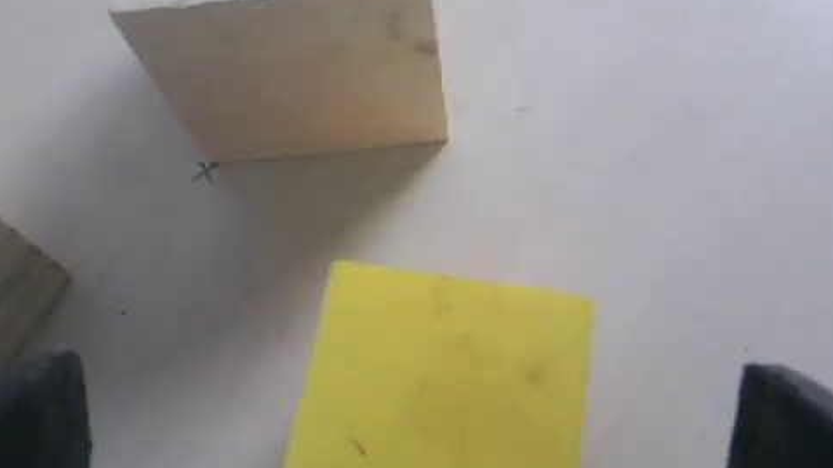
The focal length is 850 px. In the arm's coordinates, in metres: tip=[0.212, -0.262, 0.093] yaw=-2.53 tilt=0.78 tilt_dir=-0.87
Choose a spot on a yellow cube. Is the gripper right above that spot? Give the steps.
Yellow cube: at (435, 453)
Spot straight below the gripper: (443, 463)
Gap right in the image ≈ -0.001 m
Gap up in the image ≈ 0.002 m
Image right, in the arm's axes = (cos(yaw), sin(yaw)) = (cos(-2.53), sin(-2.53)) = (-0.819, -0.574)
Image up, in the arm's axes = (-sin(yaw), cos(yaw)) = (0.574, -0.819)
Move = gap right × image right + gap up × image up = -0.001 × (-0.819, -0.574) + 0.002 × (0.574, -0.819) = (0.002, -0.001) m
Target = tip + move = (0.212, -0.262) + (0.002, -0.001) = (0.214, -0.263) m
Distance to move = √(0.002² + (-0.001)²) = 0.002 m
Lined up (within 0.02 m)? 0.002 < 0.02, so yes
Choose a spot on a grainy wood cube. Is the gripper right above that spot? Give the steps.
Grainy wood cube: at (272, 4)
Spot straight below the gripper: (443, 463)
Gap right in the image ≈ -0.040 m
Gap up in the image ≈ 0.109 m
Image right, in the arm's axes = (cos(yaw), sin(yaw)) = (cos(-2.53), sin(-2.53)) = (-0.819, -0.574)
Image up, in the arm's axes = (-sin(yaw), cos(yaw)) = (0.574, -0.819)
Move = gap right × image right + gap up × image up = -0.040 × (-0.819, -0.574) + 0.109 × (0.574, -0.819) = (0.095, -0.066) m
Target = tip + move = (0.212, -0.262) + (0.095, -0.066) = (0.307, -0.328) m
Distance to move = √(0.095² + (-0.066)²) = 0.116 m
Lined up (within 0.02 m)? 0.116 ≥ 0.02, so no
